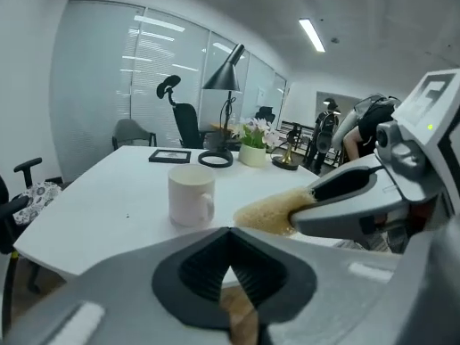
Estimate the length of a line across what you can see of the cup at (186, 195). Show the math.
Real span ≈ 7.3 cm
Opposite edges: (168, 195), (213, 195)
Span in pixels = 213 - 168 = 45 px
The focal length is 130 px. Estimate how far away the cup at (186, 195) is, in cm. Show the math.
Depth = focal length · real span / span in pixels = 130 · 7.3 / 45 = 21.1 cm
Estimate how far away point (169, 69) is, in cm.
167.7
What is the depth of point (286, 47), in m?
2.89
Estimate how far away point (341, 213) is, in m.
0.08
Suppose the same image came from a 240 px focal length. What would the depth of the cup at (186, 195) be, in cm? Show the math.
Depth = focal length · real span / span in pixels = 240 · 7.3 / 45 = 38.9 cm
